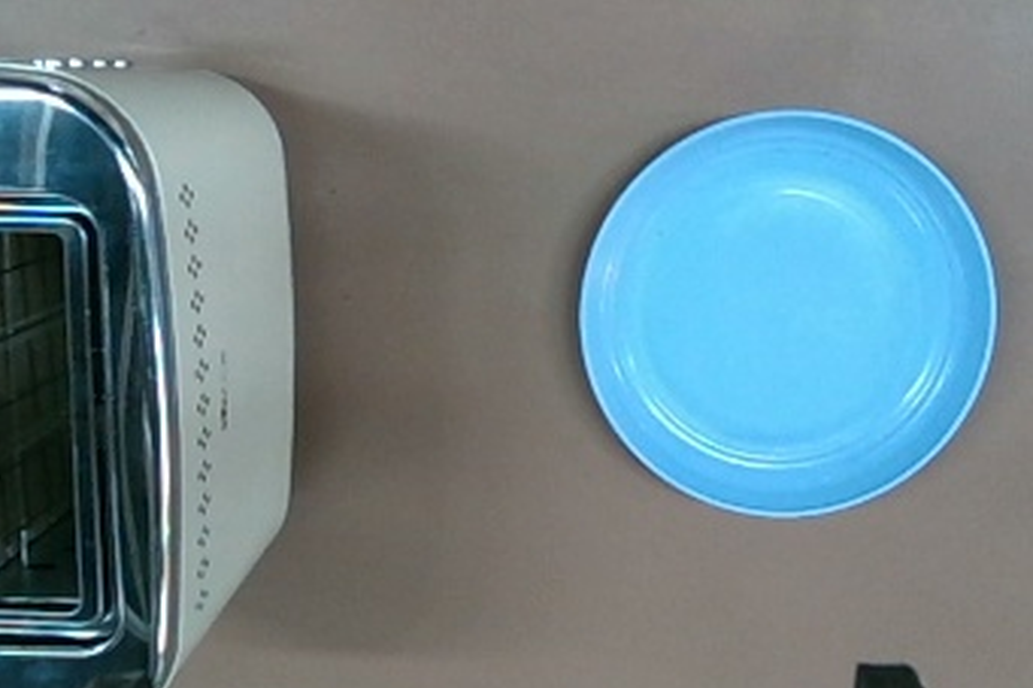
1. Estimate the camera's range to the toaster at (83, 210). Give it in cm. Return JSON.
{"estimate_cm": 39.5}
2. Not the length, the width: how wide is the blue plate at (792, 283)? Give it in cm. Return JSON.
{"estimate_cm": 19.8}
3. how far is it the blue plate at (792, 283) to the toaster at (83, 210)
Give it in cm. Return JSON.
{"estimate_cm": 32.5}
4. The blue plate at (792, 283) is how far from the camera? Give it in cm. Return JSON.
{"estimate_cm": 57.4}
